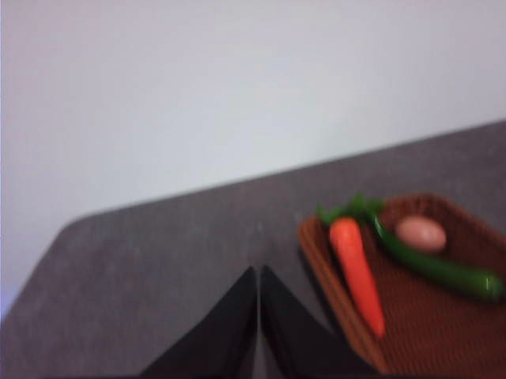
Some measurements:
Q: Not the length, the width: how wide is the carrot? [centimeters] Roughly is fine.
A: Roughly 3 centimeters
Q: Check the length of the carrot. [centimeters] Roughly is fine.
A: Roughly 13 centimeters
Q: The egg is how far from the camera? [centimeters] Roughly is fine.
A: Roughly 43 centimeters
